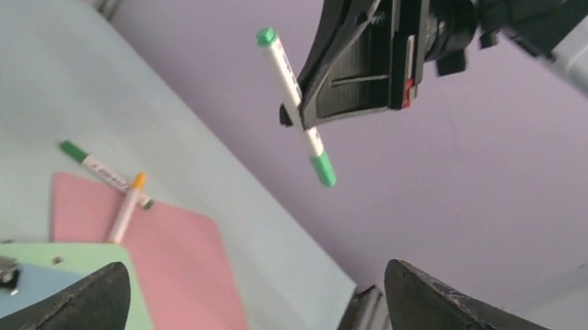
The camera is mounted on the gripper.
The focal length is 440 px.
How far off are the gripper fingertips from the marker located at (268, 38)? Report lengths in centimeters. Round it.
15
